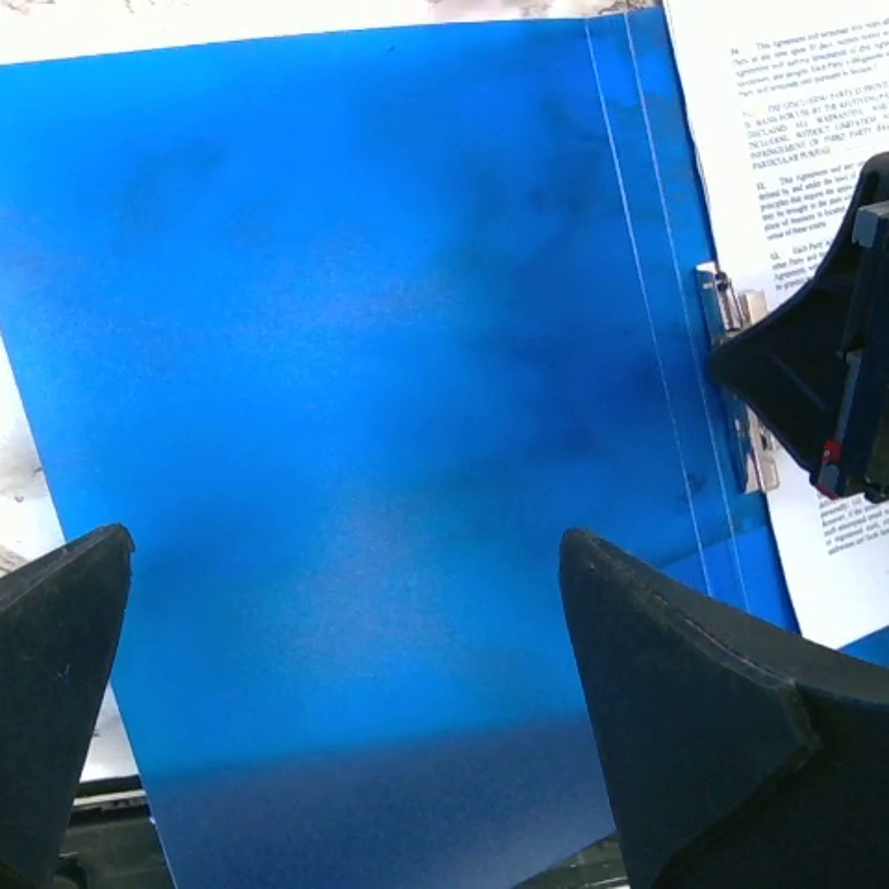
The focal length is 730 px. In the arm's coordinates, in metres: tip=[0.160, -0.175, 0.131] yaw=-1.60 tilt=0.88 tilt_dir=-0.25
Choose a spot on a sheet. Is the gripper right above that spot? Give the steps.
Sheet: pixel (801, 87)
Where the gripper would land: (273, 497)
Offset right in the picture: about 0.228 m
Offset up in the picture: about 0.173 m
Picture right, in the arm's axes = (cos(yaw), sin(yaw)) = (cos(-1.60), sin(-1.60)) = (-0.029, -1.000)
Picture up, in the arm's axes = (-sin(yaw), cos(yaw)) = (1.000, -0.029)
Move = offset right * picture right + offset up * picture up = 0.228 * (-0.029, -1.000) + 0.173 * (1.000, -0.029) = (0.166, -0.233) m
Goal = tip + move = (0.160, -0.175) + (0.166, -0.233) = (0.326, -0.408) m
Distance to move = sqrt(0.166^2 + (-0.233)^2) = 0.286 m
Lined up (within 0.02 m)? 0.286 >= 0.02, so no
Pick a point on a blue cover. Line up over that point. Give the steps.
Blue cover: pixel (343, 297)
Where the gripper would land: (273, 497)
Offset right in the picture: about 0.026 m
Offset up in the picture: about 0.073 m
Picture right, in the arm's axes = (cos(yaw), sin(yaw)) = (cos(-1.60), sin(-1.60)) = (-0.029, -1.000)
Picture up, in the arm's axes = (-sin(yaw), cos(yaw)) = (1.000, -0.029)
Move = offset right * picture right + offset up * picture up = 0.026 * (-0.029, -1.000) + 0.073 * (1.000, -0.029) = (0.072, -0.028) m
Goal = tip + move = (0.160, -0.175) + (0.072, -0.028) = (0.232, -0.203) m
Distance to move = sqrt(0.072^2 + (-0.028)^2) = 0.077 m
Lined up to begin with (within 0.02 m)? 0.077 >= 0.02, so no
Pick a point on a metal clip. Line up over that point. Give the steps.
Metal clip: pixel (730, 310)
Where the gripper would land: (273, 497)
Offset right in the picture: about 0.191 m
Offset up in the picture: about 0.075 m
Picture right, in the arm's axes = (cos(yaw), sin(yaw)) = (cos(-1.60), sin(-1.60)) = (-0.029, -1.000)
Picture up, in the arm's axes = (-sin(yaw), cos(yaw)) = (1.000, -0.029)
Move = offset right * picture right + offset up * picture up = 0.191 * (-0.029, -1.000) + 0.075 * (1.000, -0.029) = (0.069, -0.193) m
Goal = tip + move = (0.160, -0.175) + (0.069, -0.193) = (0.229, -0.368) m
Distance to move = sqrt(0.069^2 + (-0.193)^2) = 0.205 m
Lined up to begin with (within 0.02 m)? 0.205 >= 0.02, so no
